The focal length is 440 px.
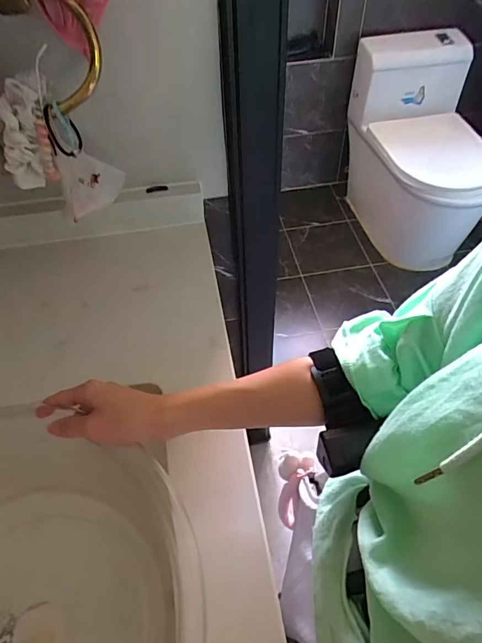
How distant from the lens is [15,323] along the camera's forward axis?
557 millimetres

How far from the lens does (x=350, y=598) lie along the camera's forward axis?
318 mm

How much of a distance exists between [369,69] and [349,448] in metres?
2.036

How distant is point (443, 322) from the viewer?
0.301m

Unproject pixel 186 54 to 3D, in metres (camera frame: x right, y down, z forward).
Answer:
(-0.067, -0.327, 0.534)

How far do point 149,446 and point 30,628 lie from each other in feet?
0.688

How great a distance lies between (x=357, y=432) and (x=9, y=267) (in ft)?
1.720

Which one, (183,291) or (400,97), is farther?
(400,97)

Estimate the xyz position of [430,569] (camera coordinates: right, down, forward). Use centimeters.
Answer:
(10.8, 14.1, 24.8)

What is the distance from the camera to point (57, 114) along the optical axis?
0.448 m

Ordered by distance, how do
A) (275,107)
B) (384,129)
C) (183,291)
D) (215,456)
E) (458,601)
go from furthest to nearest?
(384,129) → (275,107) → (183,291) → (215,456) → (458,601)

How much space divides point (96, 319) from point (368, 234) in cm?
159.4

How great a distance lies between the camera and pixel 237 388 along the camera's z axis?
0.368 meters

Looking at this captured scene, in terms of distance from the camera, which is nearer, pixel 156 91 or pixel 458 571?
pixel 458 571

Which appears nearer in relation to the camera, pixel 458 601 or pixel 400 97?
pixel 458 601

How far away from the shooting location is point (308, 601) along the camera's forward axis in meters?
0.406

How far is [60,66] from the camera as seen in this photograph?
479 millimetres

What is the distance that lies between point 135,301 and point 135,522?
263mm

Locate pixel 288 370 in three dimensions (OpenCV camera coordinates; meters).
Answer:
(0.041, 0.042, 0.372)

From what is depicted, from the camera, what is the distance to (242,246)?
803mm

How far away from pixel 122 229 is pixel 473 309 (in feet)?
1.695

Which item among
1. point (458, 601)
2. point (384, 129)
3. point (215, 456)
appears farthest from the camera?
point (384, 129)

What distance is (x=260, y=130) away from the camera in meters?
1.226
